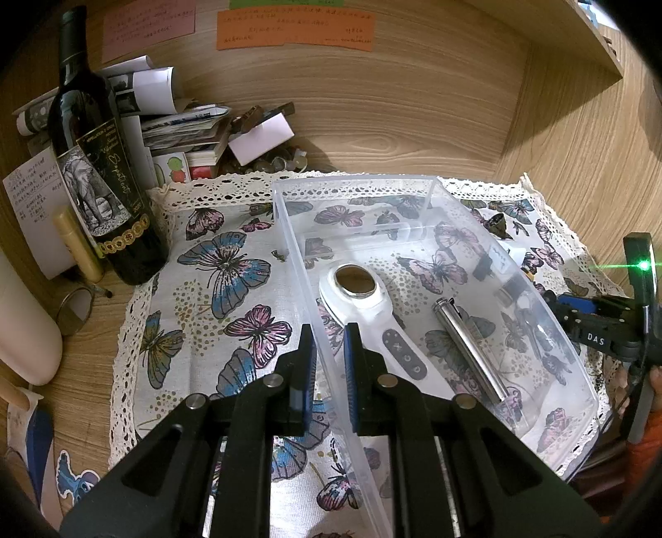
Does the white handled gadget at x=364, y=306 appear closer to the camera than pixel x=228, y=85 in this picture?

Yes

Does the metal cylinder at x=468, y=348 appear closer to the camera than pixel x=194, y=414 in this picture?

No

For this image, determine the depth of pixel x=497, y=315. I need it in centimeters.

Roughly 20.9 centimeters from the viewpoint.

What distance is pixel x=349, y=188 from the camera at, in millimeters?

Somewhere near 211 millimeters.

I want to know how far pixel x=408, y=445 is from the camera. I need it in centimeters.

Approximately 5.0 centimeters.

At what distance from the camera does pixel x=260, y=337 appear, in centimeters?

It's roughly 17.9 centimeters from the lens.

